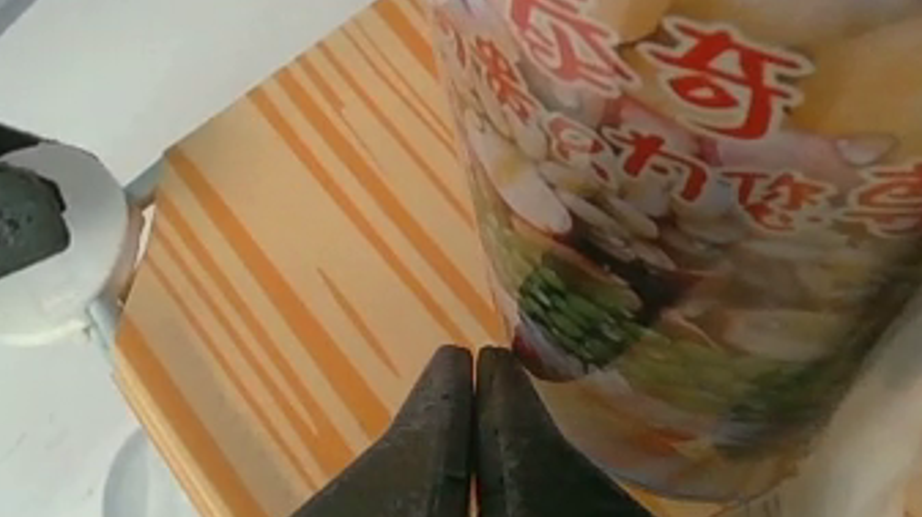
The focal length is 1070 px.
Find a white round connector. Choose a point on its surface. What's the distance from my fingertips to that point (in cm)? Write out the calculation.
Where the fingertips would meet: pixel (470, 369), depth ≈ 14.9 cm
White round connector: pixel (34, 305), depth ≈ 17.7 cm
Forward = object depth - fingertip depth = 17.7 - 14.9 = 2.8 cm
Right of the fingertips ≈ -7.3 cm
Down from the fingertips ≈ -0.7 cm
Straight-line distance = √(forward² + right² + down²) = √(2.8² + (-7.3)² + (-0.7)²) = 7.8 cm
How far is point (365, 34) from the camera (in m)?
0.20
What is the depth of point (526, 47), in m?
0.08
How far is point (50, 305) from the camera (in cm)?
17.7
